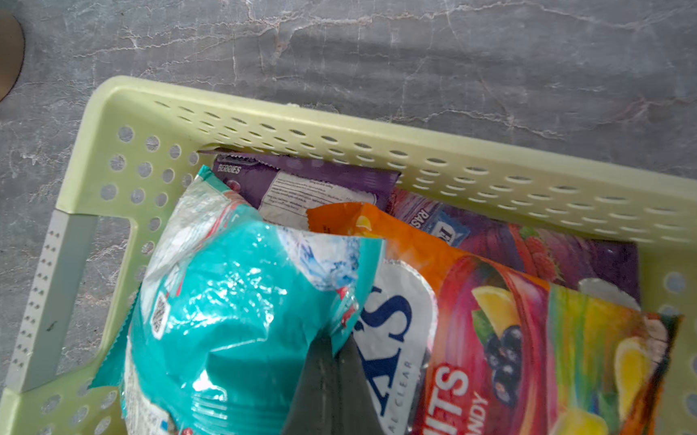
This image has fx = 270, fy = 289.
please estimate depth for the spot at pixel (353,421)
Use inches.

2.5 in

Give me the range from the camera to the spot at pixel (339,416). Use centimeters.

6.7 cm

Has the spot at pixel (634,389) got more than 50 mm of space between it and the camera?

yes

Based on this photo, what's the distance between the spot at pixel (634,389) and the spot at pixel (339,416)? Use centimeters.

11.7 cm

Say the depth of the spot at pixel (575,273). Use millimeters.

142 mm

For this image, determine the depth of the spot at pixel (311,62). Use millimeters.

195 mm

